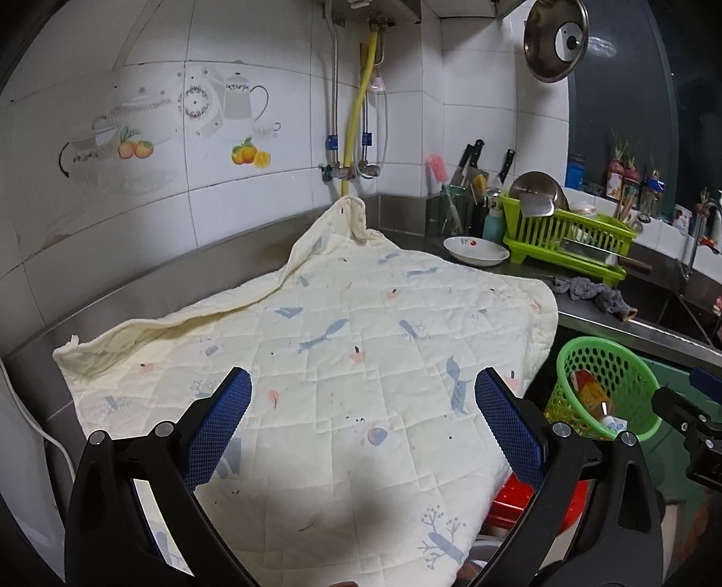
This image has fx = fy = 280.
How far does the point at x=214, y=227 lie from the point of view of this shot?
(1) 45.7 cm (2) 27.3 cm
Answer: 1
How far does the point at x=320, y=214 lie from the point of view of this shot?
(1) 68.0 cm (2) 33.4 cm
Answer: 1
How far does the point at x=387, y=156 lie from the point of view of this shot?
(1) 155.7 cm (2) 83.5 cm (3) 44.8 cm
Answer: 2
